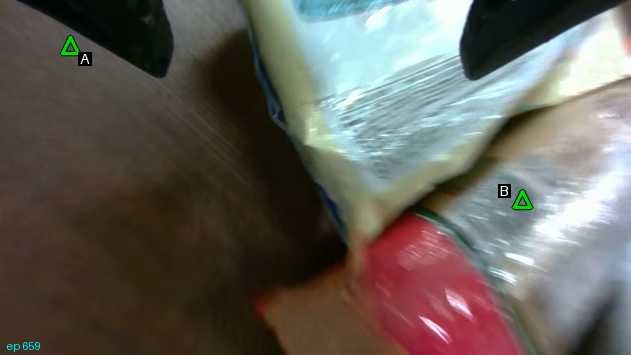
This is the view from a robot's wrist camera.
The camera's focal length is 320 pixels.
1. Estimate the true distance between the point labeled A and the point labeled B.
19 centimetres.
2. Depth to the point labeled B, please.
13 centimetres.
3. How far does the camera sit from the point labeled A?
12 centimetres.
